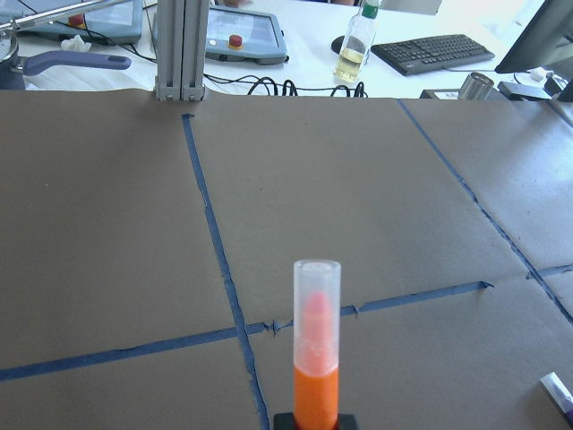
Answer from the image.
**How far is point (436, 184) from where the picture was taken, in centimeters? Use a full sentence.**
The camera sees point (436, 184) at a depth of 62.9 cm.

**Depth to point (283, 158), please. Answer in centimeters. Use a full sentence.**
In this image, the depth of point (283, 158) is roughly 58.9 cm.

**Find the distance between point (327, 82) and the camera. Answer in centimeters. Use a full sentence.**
By my estimate, point (327, 82) is 97.5 cm from the camera.

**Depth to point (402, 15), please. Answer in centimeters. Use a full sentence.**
Point (402, 15) appears at a camera distance of 140.7 cm.

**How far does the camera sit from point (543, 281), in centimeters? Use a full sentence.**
The depth at point (543, 281) is 53.6 cm.

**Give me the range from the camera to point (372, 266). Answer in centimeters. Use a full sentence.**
Seen from the camera, point (372, 266) lies at a depth of 48.8 cm.

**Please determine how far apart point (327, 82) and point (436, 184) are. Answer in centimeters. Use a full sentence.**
The 3D distance between point (327, 82) and point (436, 184) comes to 45.5 cm.

